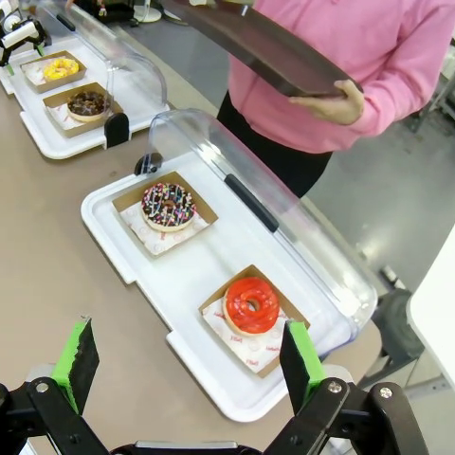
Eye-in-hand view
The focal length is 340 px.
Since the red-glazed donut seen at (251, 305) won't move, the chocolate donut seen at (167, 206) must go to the right in the image to meet it.
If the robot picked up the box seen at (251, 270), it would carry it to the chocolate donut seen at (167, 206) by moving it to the left in the frame.
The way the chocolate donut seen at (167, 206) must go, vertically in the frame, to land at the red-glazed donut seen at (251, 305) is down.
